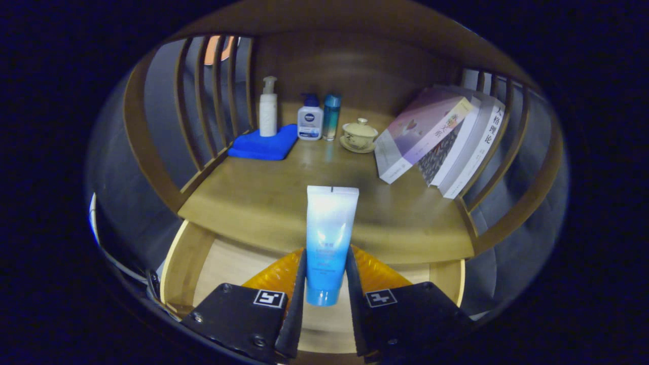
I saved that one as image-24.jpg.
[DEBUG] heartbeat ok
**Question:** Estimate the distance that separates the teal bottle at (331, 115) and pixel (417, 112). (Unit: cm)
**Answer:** 19.2

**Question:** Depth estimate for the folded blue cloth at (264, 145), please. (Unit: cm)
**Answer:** 31.4

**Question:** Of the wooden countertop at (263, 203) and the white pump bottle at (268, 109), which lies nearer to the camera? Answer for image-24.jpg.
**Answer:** wooden countertop

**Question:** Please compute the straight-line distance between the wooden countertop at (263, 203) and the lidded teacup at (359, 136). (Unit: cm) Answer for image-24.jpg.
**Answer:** 23.8

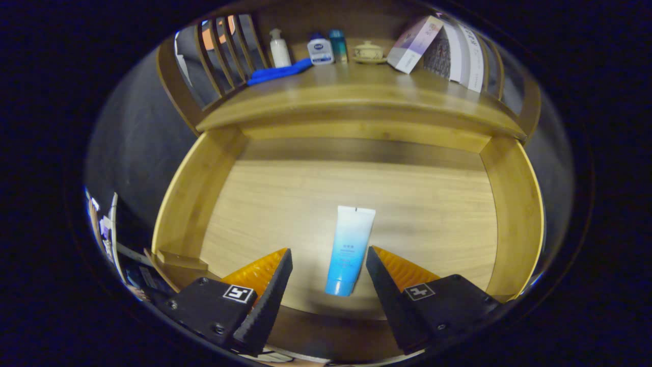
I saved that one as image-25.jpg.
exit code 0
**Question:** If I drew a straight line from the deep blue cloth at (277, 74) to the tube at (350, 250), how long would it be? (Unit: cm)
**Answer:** 40.3

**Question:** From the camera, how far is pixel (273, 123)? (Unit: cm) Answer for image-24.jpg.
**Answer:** 36.0

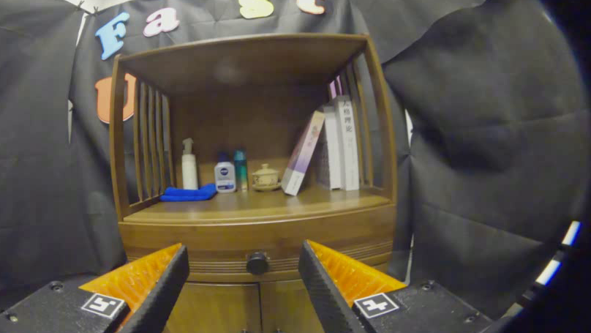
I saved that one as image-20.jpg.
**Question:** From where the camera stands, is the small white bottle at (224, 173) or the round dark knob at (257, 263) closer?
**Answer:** round dark knob

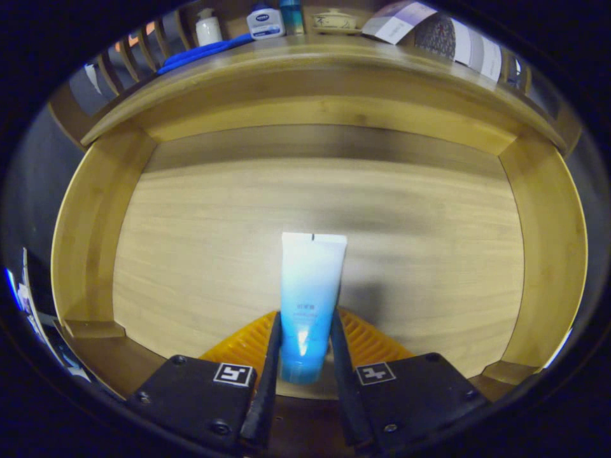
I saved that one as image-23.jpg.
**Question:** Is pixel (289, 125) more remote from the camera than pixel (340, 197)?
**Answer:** yes

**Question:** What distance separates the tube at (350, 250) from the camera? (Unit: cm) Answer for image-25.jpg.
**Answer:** 16.1

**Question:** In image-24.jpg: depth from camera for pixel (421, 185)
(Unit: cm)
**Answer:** 29.9

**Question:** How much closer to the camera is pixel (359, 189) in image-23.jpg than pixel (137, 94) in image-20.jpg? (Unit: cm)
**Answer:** 28.3

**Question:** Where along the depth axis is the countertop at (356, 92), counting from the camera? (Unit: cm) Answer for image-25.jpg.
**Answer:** 16.0

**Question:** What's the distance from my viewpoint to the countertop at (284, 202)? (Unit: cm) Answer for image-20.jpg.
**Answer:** 51.5

